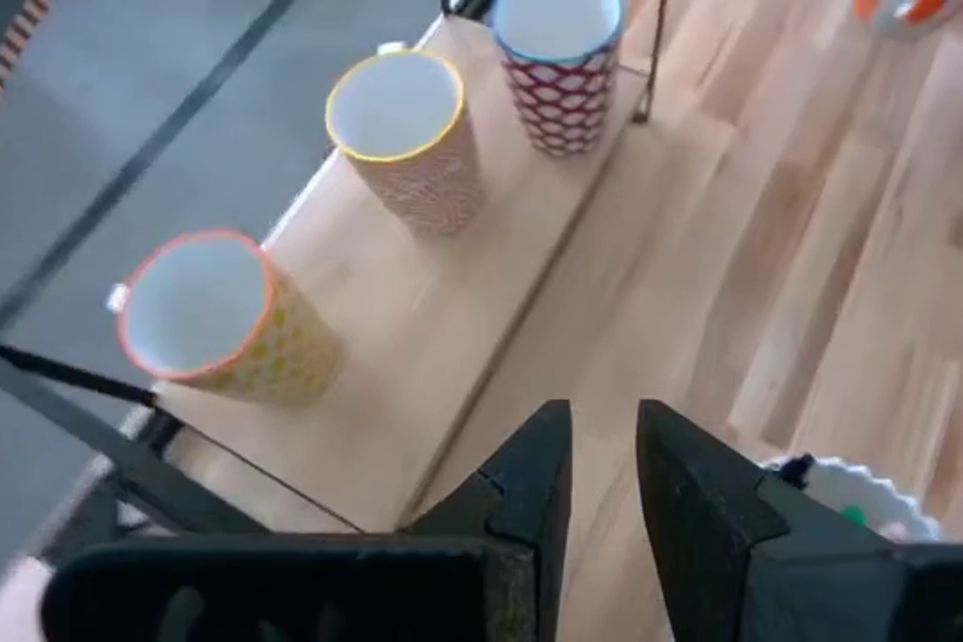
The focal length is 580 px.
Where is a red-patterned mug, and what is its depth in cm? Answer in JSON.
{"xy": [557, 34], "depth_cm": 38.0}
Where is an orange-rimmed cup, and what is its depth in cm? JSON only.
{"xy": [223, 330], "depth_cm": 32.5}
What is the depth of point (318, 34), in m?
1.82
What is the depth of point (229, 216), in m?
1.57
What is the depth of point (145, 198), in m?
1.63
